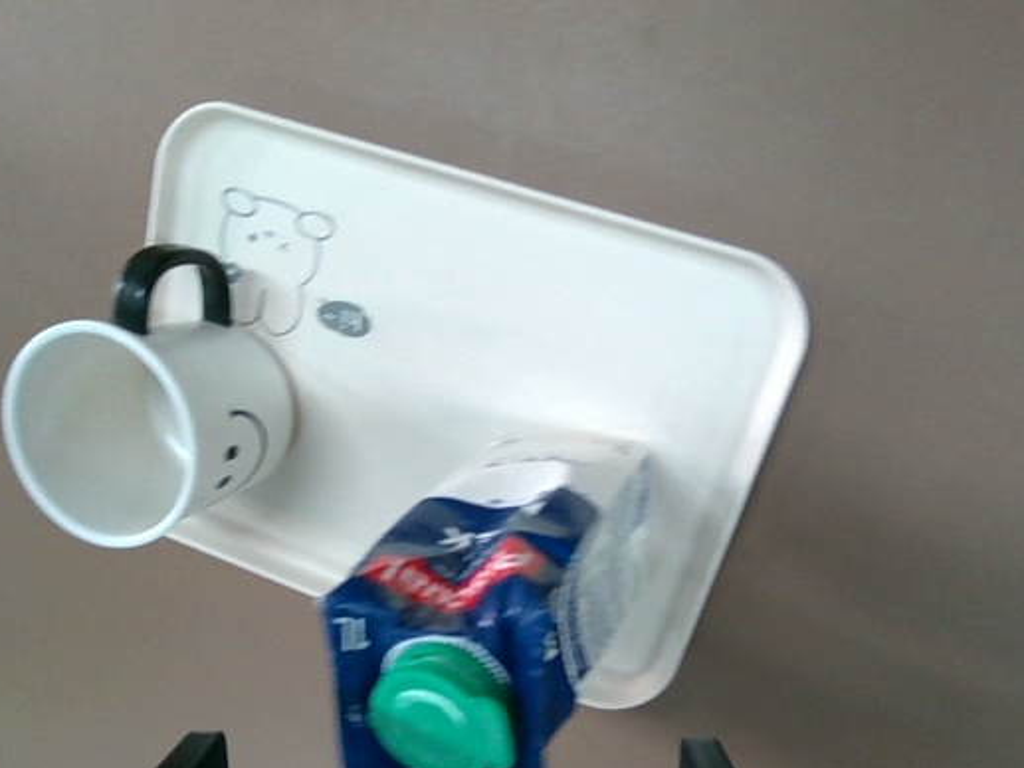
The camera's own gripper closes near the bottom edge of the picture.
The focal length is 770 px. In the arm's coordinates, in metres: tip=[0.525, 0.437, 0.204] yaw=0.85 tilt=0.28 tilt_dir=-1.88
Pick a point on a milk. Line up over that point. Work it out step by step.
Milk: pixel (450, 672)
Going straight down, the gripper lands at: (472, 736)
Gap right in the picture ~ -0.005 m
Gap up in the picture ~ 0.014 m
Picture right, in the arm's axes = (cos(yaw), sin(yaw)) = (cos(0.85), sin(0.85)) = (0.660, 0.751)
Picture up, in the arm's axes = (-sin(yaw), cos(yaw)) = (-0.751, 0.660)
Move = gap right * picture right + gap up * picture up = -0.005 * (0.660, 0.751) + 0.014 * (-0.751, 0.660) = (-0.014, 0.005) m
New position = tip + move = (0.525, 0.437) + (-0.014, 0.005) = (0.511, 0.442) m
Distance to move = sqrt((-0.014)**2 + 0.005**2) = 0.015 m
Lined up to begin with (within 0.02 m)? 0.015 < 0.02, so yes
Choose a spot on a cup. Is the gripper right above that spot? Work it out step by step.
Cup: pixel (153, 426)
Going straight down, the gripper lands at: (472, 736)
Gap right in the picture ~ -0.219 m
Gap up in the picture ~ 0.037 m
Picture right, in the arm's axes = (cos(yaw), sin(yaw)) = (cos(0.85), sin(0.85)) = (0.660, 0.751)
Picture up, in the arm's axes = (-sin(yaw), cos(yaw)) = (-0.751, 0.660)
Move = gap right * picture right + gap up * picture up = -0.219 * (0.660, 0.751) + 0.037 * (-0.751, 0.660) = (-0.172, -0.140) m
New position = tip + move = (0.525, 0.437) + (-0.172, -0.140) = (0.353, 0.297) m
Distance to move = sqrt((-0.172)**2 + (-0.140)**2) = 0.222 m
Lined up (within 0.02 m)? 0.222 >= 0.02, so no
